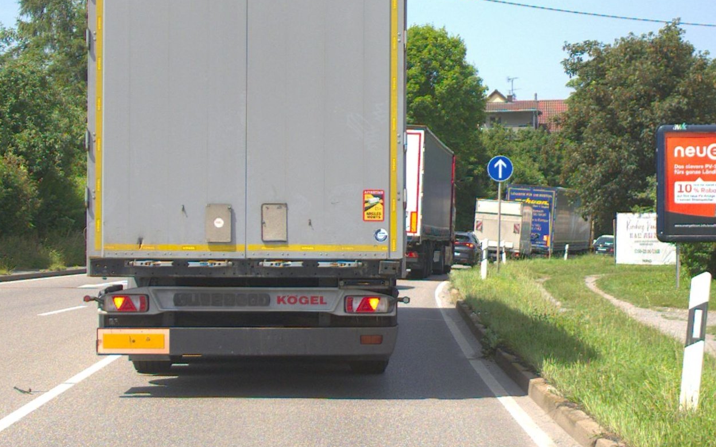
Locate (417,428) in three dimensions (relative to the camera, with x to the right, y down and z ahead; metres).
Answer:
(0.42, 1.42, 13.72)

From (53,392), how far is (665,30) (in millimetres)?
56975

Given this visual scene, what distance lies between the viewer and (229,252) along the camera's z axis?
1544 centimetres

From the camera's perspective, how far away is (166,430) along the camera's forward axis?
13491 millimetres

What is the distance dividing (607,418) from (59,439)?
3646 millimetres

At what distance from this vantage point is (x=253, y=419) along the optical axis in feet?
47.1

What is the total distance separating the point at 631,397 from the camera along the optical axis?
13.8 m

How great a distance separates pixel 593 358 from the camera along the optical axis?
17.0 metres

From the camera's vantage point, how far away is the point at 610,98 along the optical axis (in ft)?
235

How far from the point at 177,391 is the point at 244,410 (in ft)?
3.53

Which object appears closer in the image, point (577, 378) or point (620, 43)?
point (577, 378)

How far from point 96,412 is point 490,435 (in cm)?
312

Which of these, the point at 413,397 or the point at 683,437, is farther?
the point at 413,397

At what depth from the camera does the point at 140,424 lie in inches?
545

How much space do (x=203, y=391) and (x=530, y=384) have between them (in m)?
3.08

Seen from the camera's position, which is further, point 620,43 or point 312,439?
point 620,43

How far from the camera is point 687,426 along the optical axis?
39.8 ft

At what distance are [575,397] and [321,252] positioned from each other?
2374mm

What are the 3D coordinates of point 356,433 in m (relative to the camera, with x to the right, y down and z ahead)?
(-0.01, 1.43, 13.42)

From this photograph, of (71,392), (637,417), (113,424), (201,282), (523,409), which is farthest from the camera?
(201,282)

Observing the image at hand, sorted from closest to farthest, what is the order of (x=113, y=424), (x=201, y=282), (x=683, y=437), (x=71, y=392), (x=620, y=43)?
1. (x=683, y=437)
2. (x=113, y=424)
3. (x=71, y=392)
4. (x=201, y=282)
5. (x=620, y=43)

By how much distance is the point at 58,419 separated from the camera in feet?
46.5

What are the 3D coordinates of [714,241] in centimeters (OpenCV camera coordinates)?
(976, 50, 5393)
